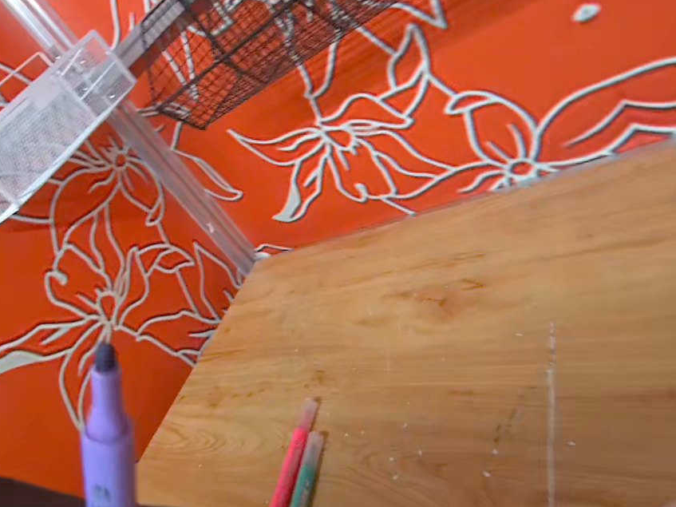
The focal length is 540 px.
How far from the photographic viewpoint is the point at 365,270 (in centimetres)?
73.0

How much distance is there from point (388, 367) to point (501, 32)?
0.341 m

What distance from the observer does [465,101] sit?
0.647m

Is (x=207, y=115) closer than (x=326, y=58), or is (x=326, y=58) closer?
(x=326, y=58)

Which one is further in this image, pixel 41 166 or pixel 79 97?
pixel 79 97

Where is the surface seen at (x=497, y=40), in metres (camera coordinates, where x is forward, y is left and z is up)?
(0.590, -0.157, 0.205)

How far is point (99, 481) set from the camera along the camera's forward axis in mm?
144

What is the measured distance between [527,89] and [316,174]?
30.7 centimetres

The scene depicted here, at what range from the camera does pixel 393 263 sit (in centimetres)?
69.7

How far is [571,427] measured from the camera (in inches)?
16.42

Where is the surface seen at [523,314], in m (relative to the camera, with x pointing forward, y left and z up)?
(0.517, -0.162, -0.053)

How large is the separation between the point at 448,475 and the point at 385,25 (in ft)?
1.448

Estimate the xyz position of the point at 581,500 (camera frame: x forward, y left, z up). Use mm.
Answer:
(377, -154, -151)

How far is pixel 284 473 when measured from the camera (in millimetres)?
529

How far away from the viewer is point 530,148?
658 mm

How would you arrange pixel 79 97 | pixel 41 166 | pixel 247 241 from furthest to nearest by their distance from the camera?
pixel 247 241
pixel 79 97
pixel 41 166

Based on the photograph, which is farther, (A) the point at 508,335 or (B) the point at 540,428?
(A) the point at 508,335

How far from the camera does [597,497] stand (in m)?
0.373

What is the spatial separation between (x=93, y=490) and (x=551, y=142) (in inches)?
24.07

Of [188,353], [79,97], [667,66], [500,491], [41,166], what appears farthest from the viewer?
[188,353]

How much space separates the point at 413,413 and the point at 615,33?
37.9 cm

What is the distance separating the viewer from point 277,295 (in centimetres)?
82.4

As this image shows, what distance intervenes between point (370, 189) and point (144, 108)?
1.266 feet
